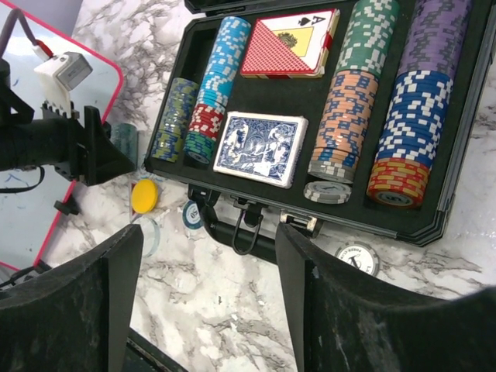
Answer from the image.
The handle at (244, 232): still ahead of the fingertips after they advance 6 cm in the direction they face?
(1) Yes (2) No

1

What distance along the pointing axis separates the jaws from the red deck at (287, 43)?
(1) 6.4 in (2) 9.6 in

2

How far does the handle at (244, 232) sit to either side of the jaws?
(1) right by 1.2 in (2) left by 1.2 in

1

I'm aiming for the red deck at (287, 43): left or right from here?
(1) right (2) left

1

